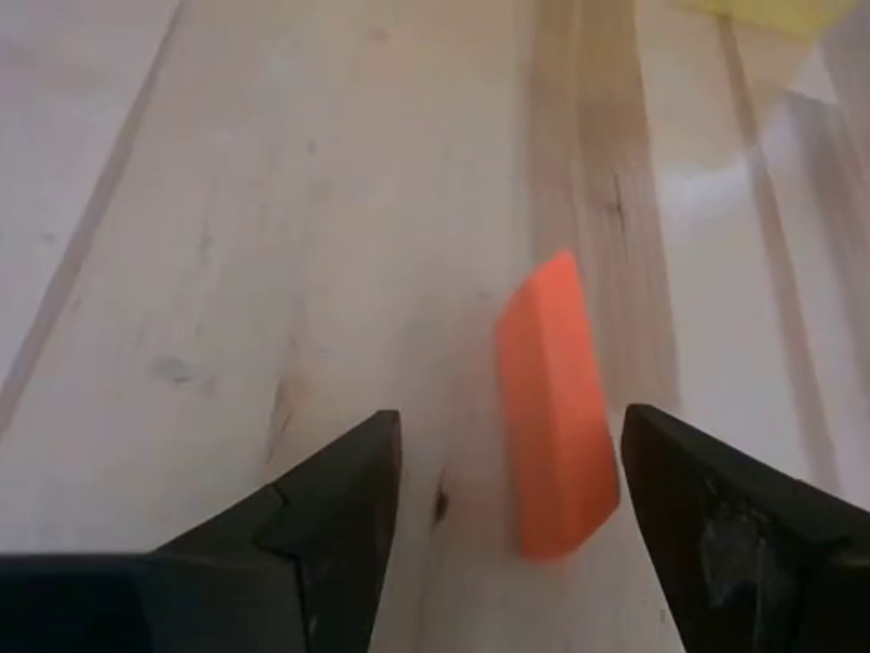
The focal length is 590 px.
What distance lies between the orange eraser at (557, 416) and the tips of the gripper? Around 0.8 cm
